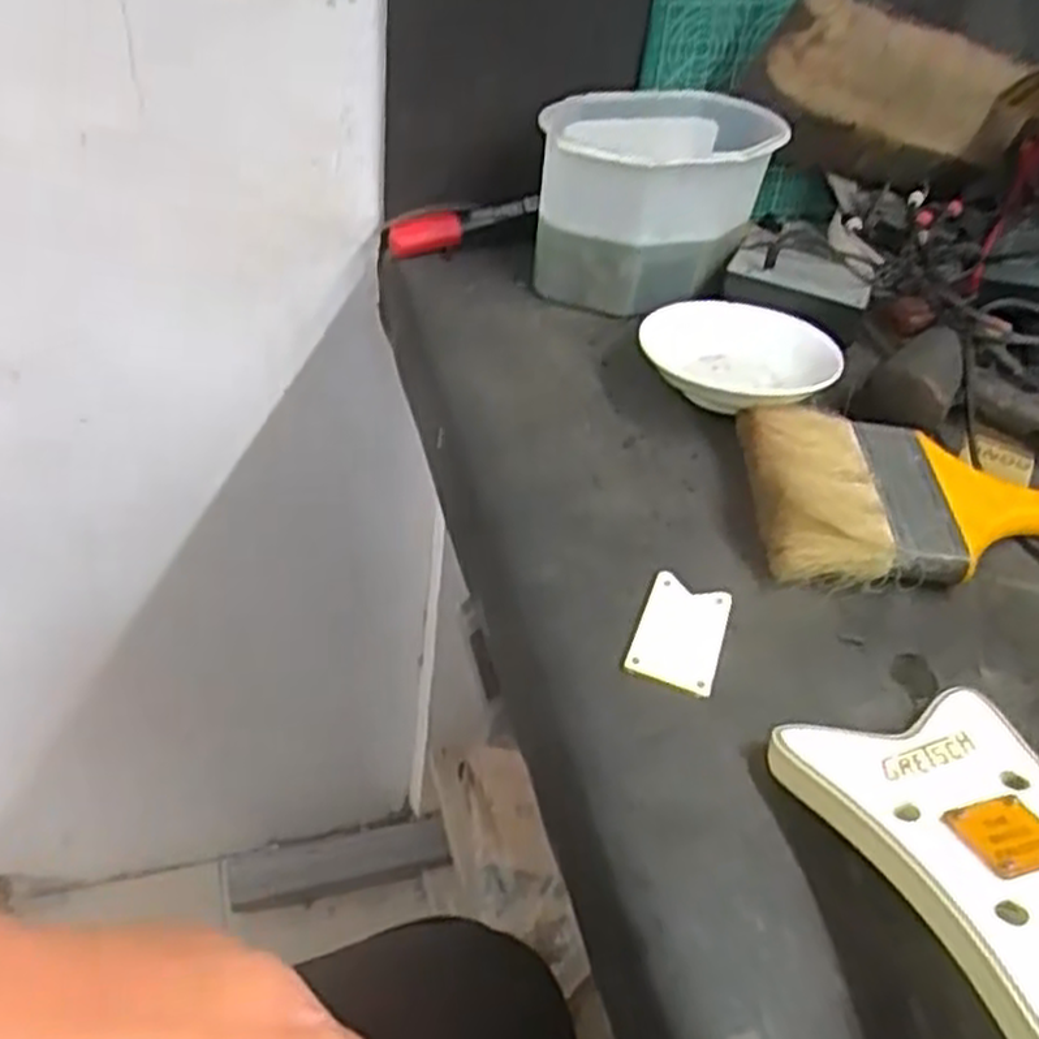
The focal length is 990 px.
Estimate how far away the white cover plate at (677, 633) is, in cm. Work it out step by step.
Edge pixels: (724, 590), (686, 693)
Physical size ≈ 4.6 cm
Size in the image = √((724 − 686)² + (693 − 590)²) = 110 px
Depth = focal length × physical size ÷ size in the image = 990 × 4.6 ÷ 110 = 41.4 cm
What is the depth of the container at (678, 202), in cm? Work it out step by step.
Edge pixels: (540, 131), (791, 132)
Physical size ≈ 14.6 cm
Size in the image = √((791 − 540)² + (132 − 131)²) = 251 px
Depth = focal length × physical size ÷ size in the image = 990 × 14.6 ÷ 251 = 57.6 cm
